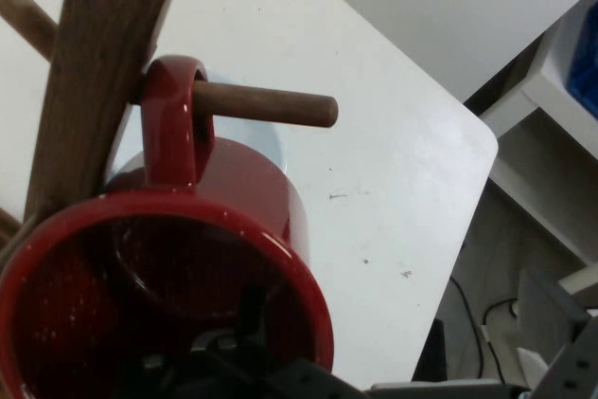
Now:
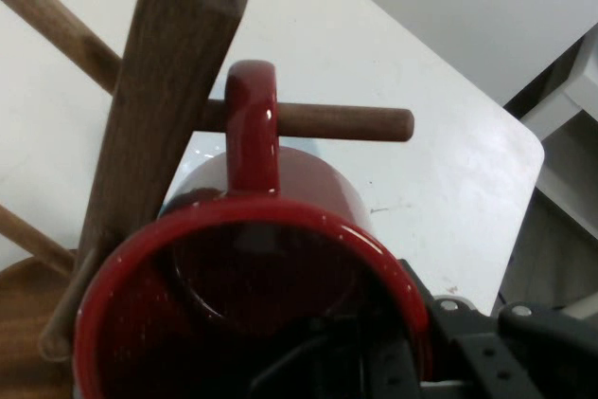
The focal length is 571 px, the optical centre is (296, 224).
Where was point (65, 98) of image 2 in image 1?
[28, 78]
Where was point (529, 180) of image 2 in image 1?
[482, 172]
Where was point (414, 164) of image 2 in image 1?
[373, 153]
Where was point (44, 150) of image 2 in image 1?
[6, 129]
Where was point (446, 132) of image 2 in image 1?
[404, 123]
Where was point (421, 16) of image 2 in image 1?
[386, 11]
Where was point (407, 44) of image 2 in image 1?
[369, 36]
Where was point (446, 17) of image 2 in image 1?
[410, 12]
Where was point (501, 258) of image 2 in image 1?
[454, 244]
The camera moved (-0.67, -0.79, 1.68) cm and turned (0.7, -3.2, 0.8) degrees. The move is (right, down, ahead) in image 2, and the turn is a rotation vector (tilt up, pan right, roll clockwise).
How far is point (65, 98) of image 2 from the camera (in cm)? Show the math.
In image 1: (28, 78)
Lens distortion: small
Corrected for the turn = (28, 78) rotated by (-0.7, 3.2, -0.8) degrees = (65, 92)
Parallax in y = 92 - 98 = -6 px, too small to triangulate
Estimated depth ≈ 47.9 cm
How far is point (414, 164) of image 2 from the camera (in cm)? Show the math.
In image 1: (373, 153)
Lens distortion: small
Corrected for the turn = (373, 153) rotated by (-0.7, 3.2, -0.8) degrees = (405, 158)
Parallax in x = 405 - 414 = -9 px, too small to triangulate
Estimated depth ≈ 63.0 cm
